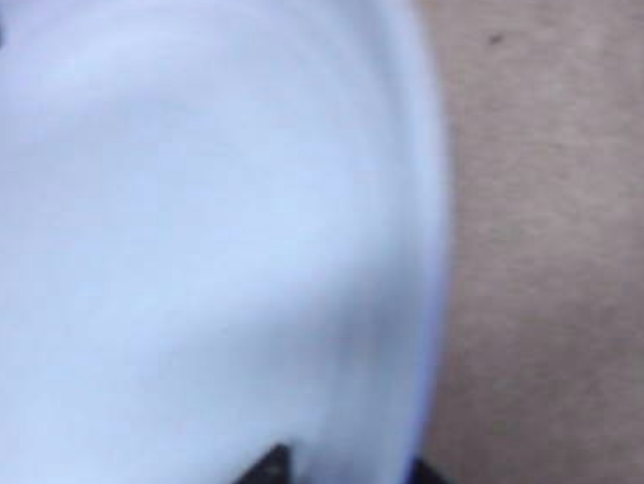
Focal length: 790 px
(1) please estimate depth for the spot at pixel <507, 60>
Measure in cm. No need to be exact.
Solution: 33 cm
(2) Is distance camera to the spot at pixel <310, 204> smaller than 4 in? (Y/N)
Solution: N
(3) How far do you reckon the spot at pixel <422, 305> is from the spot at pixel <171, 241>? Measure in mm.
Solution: 64 mm
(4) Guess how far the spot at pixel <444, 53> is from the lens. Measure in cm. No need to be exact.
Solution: 35 cm
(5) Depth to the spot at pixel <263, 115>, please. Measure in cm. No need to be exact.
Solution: 18 cm
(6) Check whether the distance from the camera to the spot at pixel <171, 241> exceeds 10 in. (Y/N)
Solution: N
